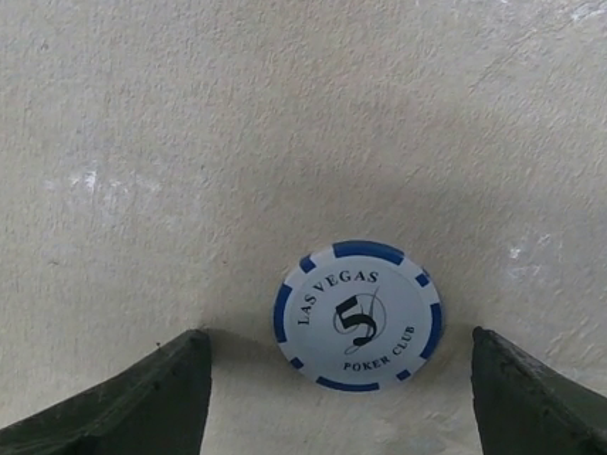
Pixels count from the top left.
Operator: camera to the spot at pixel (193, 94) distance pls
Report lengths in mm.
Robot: About 131 millimetres
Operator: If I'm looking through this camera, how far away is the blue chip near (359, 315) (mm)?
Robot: About 146 millimetres
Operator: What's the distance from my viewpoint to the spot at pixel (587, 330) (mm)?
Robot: About 145 millimetres
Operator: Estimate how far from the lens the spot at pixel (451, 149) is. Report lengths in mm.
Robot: About 131 millimetres
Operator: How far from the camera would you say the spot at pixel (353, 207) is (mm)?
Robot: About 138 millimetres
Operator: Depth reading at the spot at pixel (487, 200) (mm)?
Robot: About 135 millimetres
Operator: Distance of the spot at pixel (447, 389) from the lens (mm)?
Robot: About 154 millimetres
